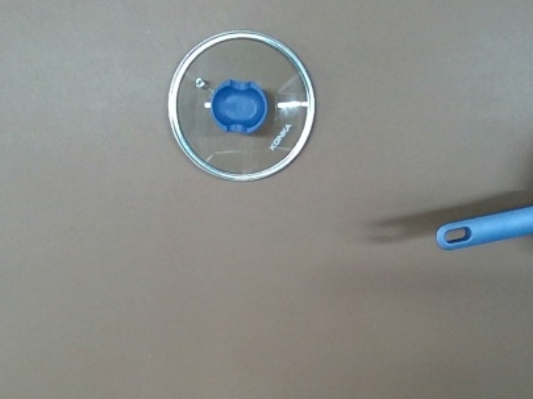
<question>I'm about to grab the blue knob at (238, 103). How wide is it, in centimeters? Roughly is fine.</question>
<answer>approximately 6 cm</answer>
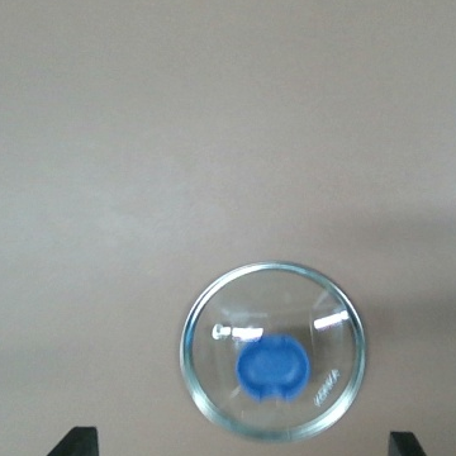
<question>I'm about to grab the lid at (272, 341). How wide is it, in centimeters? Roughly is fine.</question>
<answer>approximately 17 cm</answer>
